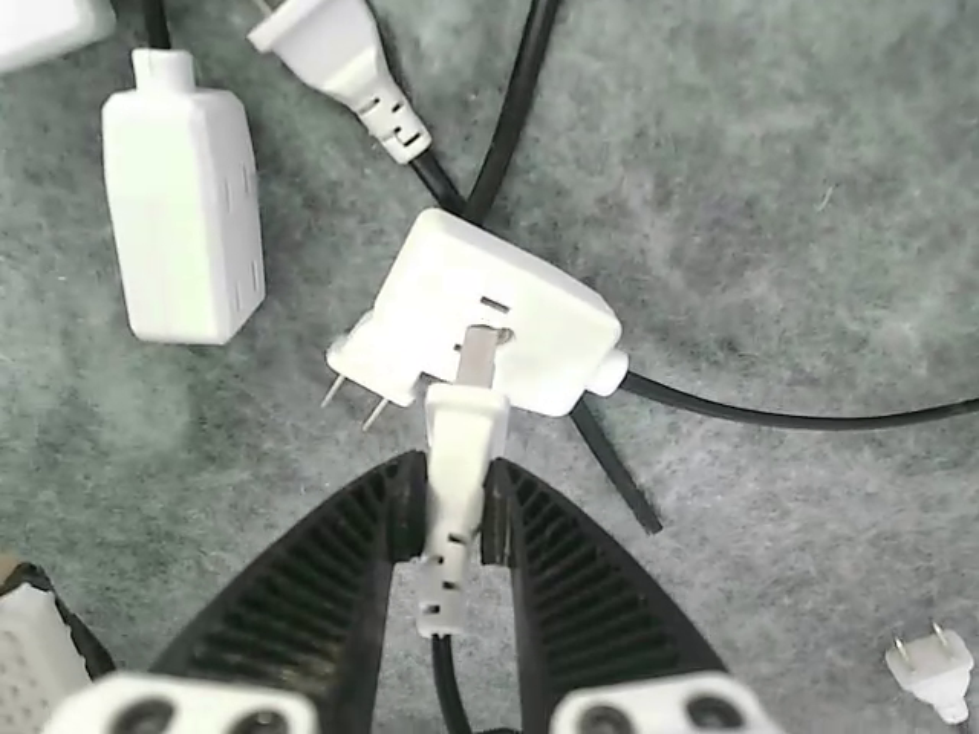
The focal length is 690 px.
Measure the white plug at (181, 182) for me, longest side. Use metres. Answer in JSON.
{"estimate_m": 0.057}
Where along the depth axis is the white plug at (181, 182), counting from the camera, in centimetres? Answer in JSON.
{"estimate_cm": 13.2}
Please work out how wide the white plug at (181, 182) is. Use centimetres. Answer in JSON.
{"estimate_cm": 3.0}
